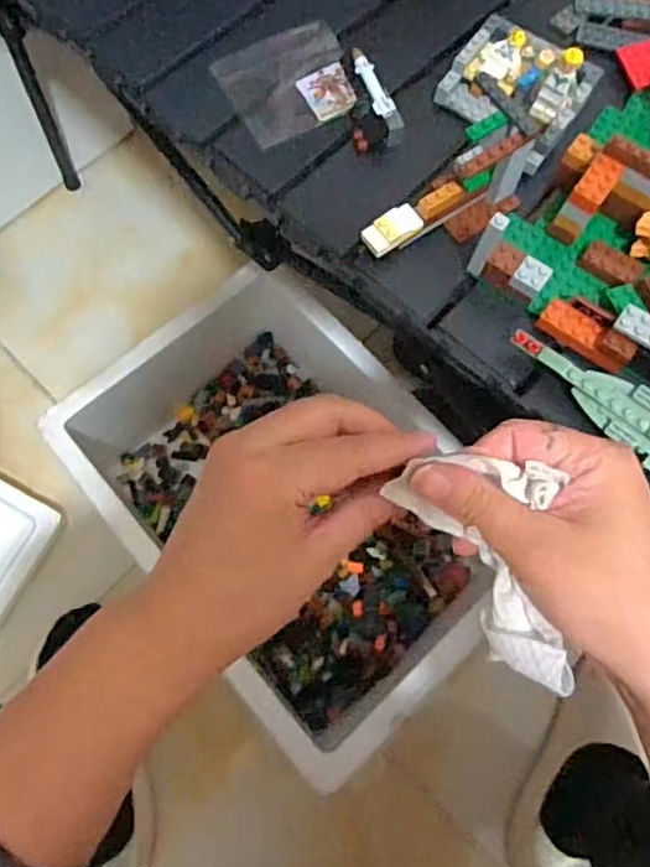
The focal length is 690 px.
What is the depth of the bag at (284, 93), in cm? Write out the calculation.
Opposite edges: (227, 99), (342, 49)
Physical size ≈ 8.2 cm
Size in pixels = √((342 - 227)² + (99 - 49)²) = 125 px
Depth = focal length × physical size / size in pixels = 690 × 8.2 / 125 = 45.3 cm
